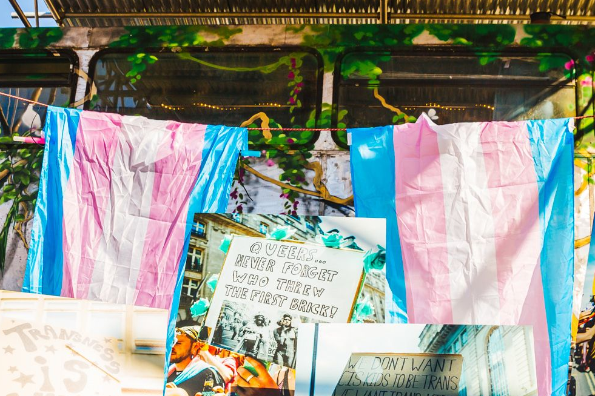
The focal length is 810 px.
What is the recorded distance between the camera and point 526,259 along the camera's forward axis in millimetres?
4279

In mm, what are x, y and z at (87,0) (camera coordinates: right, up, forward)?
(-1680, 1569, 6710)

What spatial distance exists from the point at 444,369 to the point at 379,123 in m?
1.98

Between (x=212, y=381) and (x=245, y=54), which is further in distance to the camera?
(x=245, y=54)

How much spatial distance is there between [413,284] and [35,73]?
269 centimetres

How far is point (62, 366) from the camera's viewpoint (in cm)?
326

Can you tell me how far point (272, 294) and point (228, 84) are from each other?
1551mm

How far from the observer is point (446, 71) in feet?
16.1

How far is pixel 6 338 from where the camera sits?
3272 millimetres

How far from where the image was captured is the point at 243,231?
4294 mm

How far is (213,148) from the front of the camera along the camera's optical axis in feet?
15.4

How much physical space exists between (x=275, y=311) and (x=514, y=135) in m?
1.68

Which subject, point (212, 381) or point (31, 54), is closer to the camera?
point (212, 381)

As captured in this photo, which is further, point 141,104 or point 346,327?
point 141,104

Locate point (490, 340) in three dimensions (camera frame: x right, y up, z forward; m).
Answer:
(0.78, -0.58, 3.21)

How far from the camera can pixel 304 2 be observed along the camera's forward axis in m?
6.66

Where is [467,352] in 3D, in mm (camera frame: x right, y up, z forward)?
(687, -626, 3218)

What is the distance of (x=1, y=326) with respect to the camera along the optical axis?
330 centimetres

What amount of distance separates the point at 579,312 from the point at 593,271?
43cm

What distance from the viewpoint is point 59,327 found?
334 cm

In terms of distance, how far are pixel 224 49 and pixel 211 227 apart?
128cm
